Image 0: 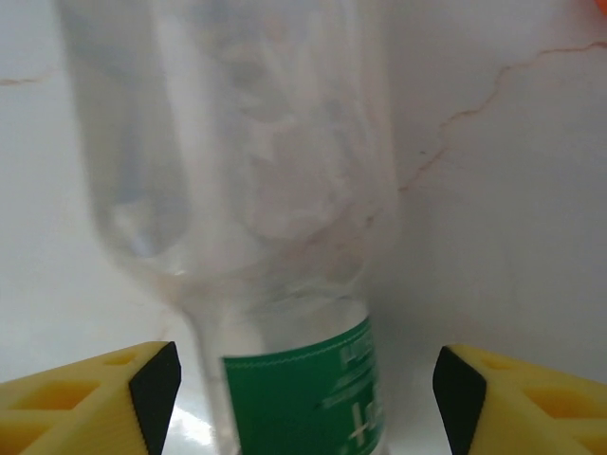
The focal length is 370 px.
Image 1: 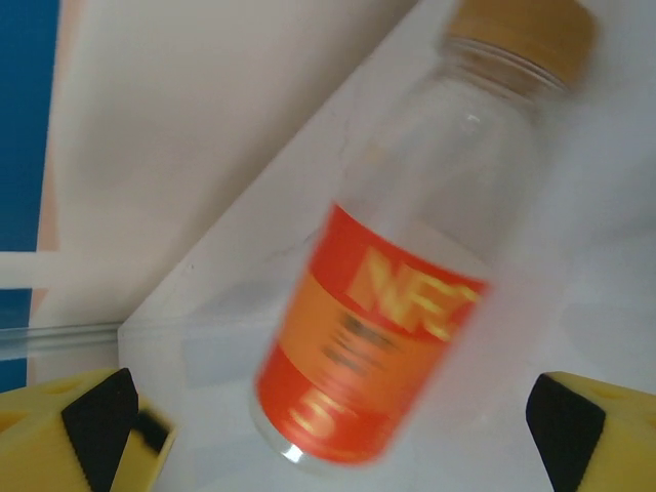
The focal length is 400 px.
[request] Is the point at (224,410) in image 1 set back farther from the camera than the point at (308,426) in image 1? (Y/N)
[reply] Y
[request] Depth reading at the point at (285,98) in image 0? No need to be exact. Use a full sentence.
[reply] The z-distance from the camera to the point at (285,98) in image 0 is 5 in.
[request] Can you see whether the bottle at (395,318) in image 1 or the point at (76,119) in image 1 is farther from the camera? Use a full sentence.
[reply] When the bottle at (395,318) in image 1 and the point at (76,119) in image 1 are compared by camera distance, the farther is the point at (76,119) in image 1.
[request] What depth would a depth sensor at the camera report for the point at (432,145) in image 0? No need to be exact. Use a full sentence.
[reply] The distance between the lens and the point at (432,145) in image 0 is 4 in.
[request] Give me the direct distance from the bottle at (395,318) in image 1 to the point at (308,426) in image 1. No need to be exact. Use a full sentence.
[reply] The straight-line distance between the bottle at (395,318) in image 1 and the point at (308,426) in image 1 is 2 in.
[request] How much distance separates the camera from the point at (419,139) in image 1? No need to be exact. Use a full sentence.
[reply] The point at (419,139) in image 1 is at a depth of 7 in.
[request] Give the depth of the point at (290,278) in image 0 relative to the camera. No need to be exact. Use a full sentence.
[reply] The distance between the lens and the point at (290,278) in image 0 is 5 in.
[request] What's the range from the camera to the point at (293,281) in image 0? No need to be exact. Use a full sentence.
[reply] The point at (293,281) in image 0 has a depth from the camera of 5 in.
